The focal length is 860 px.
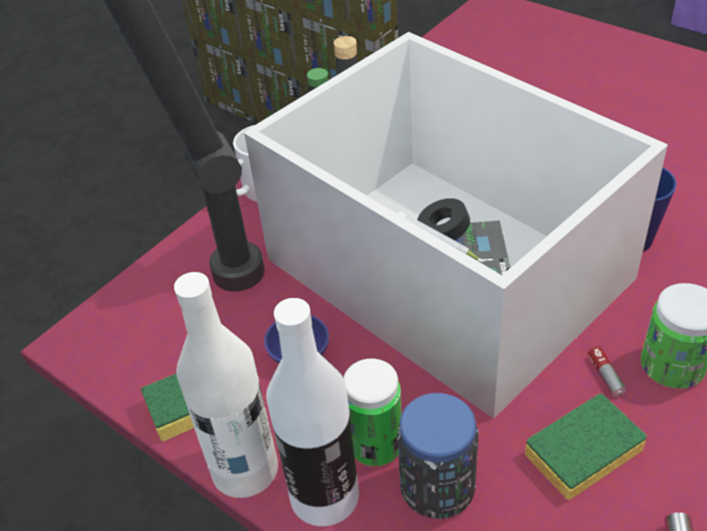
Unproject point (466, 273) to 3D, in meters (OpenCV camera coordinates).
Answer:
(0.115, 0.008, 0.882)

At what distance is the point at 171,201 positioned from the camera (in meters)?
2.671

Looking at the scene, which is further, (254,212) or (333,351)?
(254,212)

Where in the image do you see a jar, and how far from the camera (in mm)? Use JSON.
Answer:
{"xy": [678, 337], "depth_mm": 955}

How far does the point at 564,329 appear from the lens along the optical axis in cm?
103.7

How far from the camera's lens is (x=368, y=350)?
1.090 m

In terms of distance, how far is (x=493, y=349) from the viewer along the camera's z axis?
92.4 centimetres

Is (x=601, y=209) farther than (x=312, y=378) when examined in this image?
Yes

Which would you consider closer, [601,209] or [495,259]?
[601,209]

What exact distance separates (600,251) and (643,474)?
0.827 ft

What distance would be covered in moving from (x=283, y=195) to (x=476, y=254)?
253 millimetres

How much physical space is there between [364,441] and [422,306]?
0.544ft

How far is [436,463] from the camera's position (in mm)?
846

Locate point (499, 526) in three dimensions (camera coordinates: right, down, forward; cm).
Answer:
(15.4, 27.4, 91.0)

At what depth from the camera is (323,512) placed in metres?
0.904

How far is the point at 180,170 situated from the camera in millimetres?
2776

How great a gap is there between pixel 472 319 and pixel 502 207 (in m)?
0.363

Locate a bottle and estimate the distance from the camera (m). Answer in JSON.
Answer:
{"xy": [311, 423], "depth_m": 0.792}

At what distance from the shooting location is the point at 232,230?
1.118 m
